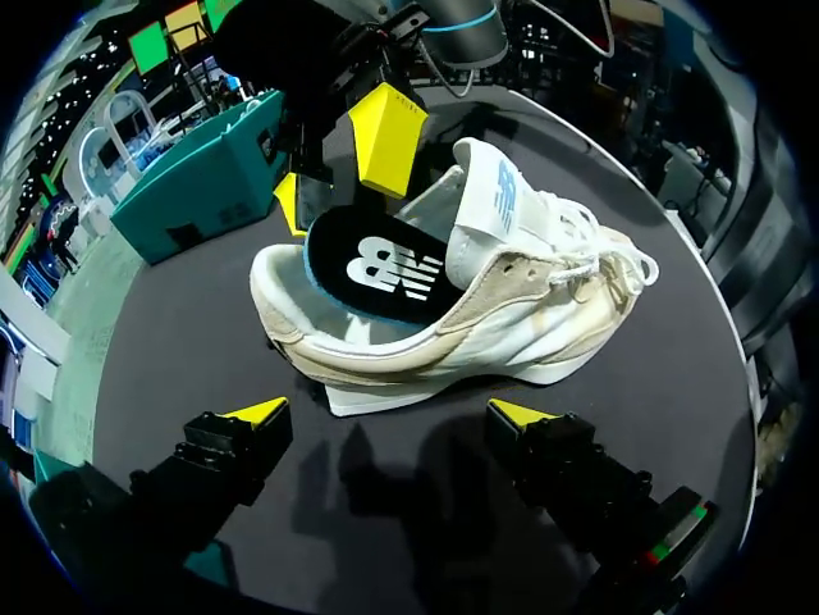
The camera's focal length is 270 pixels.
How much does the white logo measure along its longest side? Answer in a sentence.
Measured along its longest side, the white logo is about 0.036 metres.
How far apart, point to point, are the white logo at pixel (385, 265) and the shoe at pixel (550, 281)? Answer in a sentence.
Taking depth into account, the white logo at pixel (385, 265) and the shoe at pixel (550, 281) are 0.077 metres apart.
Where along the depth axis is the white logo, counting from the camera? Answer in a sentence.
The white logo lies at roughly 0.121 metres from the camera.
